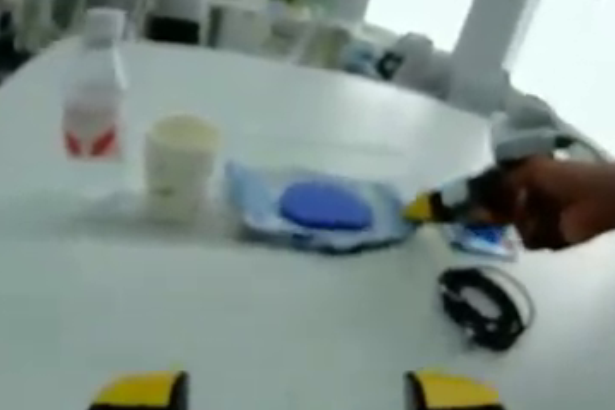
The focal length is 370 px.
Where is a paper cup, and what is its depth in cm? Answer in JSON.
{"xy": [182, 143], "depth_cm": 28.8}
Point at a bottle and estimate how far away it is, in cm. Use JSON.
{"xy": [98, 83], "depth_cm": 22.3}
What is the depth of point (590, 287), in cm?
45.0
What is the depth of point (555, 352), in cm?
30.4
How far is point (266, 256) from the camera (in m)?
0.312
